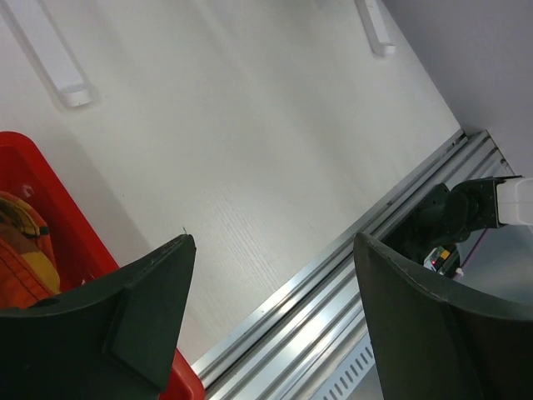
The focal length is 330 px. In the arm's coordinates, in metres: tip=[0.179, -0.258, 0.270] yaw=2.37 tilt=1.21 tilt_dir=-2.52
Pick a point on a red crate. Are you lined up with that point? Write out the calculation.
Red crate: at (76, 225)
Going straight down, the gripper lands at: (182, 276)
Offset right in the image ≈ -0.103 m
Offset up in the image ≈ 0.033 m
Image right, in the arm's axes = (cos(yaw), sin(yaw)) = (cos(2.37), sin(2.37)) = (-0.717, 0.697)
Image up, in the arm's axes = (-sin(yaw), cos(yaw)) = (-0.697, -0.717)
Move = offset right × image right + offset up × image up = -0.103 × (-0.717, 0.697) + 0.033 × (-0.697, -0.717) = (0.051, -0.095) m
New position = tip + move = (0.179, -0.258) + (0.051, -0.095) = (0.230, -0.353) m
Distance to move = √(0.051² + (-0.095)²) = 0.108 m
Lined up (within 0.02 m)? 0.108 ≥ 0.02, so no
